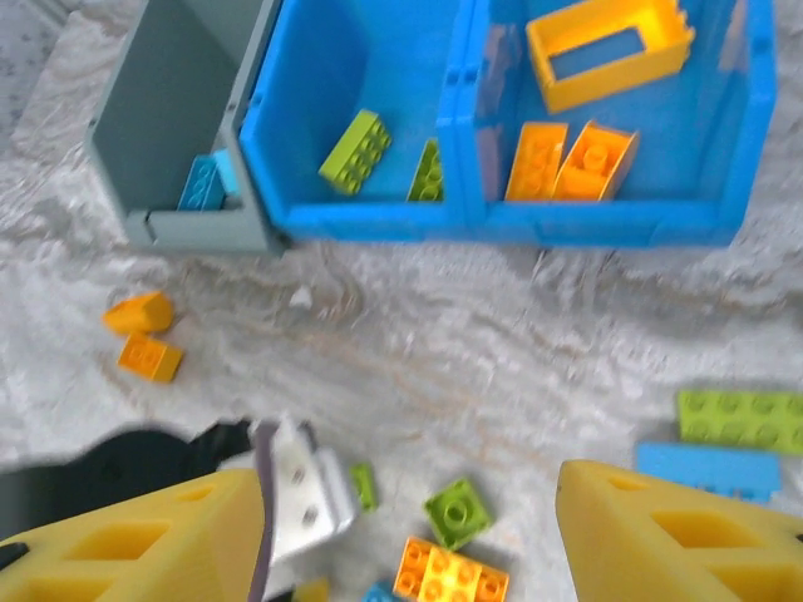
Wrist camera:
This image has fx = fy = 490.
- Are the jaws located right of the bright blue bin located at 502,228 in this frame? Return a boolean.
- false
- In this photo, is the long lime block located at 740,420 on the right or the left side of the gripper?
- right
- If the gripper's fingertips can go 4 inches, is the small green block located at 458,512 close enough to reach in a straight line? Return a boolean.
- false
